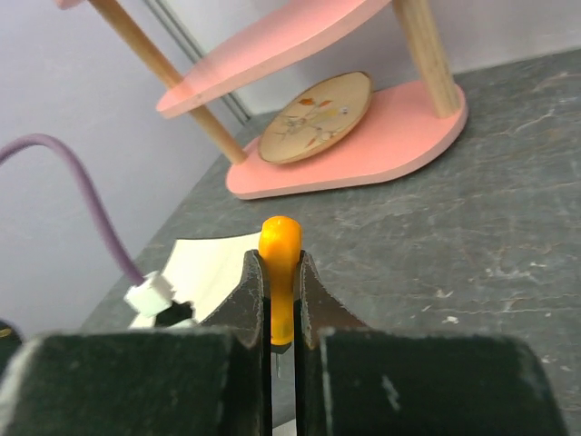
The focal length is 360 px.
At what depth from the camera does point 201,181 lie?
2.517 feet

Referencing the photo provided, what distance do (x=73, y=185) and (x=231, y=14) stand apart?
1.473 ft

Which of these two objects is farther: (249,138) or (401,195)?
(249,138)

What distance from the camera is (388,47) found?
0.570 m

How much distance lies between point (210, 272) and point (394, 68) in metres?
0.446

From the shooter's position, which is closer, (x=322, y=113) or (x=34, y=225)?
(x=322, y=113)

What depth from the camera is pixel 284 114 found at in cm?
60.9

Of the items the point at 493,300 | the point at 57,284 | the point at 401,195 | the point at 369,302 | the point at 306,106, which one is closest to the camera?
the point at 493,300

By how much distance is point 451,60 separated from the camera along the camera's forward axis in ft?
1.625

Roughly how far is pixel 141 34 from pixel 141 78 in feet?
0.883

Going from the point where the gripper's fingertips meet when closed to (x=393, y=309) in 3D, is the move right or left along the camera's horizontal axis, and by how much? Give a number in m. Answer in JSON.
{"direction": "right", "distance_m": 0.095}

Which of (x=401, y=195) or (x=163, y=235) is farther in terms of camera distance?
(x=163, y=235)

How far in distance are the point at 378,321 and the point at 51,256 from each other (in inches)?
24.48

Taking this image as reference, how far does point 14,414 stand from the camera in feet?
0.095

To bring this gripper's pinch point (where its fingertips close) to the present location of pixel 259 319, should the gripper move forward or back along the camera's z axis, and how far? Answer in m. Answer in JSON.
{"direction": "back", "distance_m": 0.062}

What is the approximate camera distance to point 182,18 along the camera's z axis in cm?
75.2

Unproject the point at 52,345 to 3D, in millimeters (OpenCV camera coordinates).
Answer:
(-22, 12, 33)

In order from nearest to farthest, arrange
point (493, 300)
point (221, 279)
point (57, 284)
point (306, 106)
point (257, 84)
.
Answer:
1. point (493, 300)
2. point (221, 279)
3. point (306, 106)
4. point (57, 284)
5. point (257, 84)

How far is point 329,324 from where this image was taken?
0.085 metres

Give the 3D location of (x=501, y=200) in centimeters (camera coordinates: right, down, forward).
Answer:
(19.5, -1.7, 32.3)

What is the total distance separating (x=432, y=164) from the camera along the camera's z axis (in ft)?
1.324

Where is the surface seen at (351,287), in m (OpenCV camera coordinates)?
(0.063, 0.069, 0.355)

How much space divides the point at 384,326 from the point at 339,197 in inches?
7.67

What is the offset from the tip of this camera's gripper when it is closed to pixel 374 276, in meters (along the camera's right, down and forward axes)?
(0.086, 0.039, 0.199)

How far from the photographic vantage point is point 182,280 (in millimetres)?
515

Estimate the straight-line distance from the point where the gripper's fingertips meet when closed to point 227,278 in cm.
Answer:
32.5

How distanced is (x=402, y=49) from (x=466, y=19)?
0.117 metres
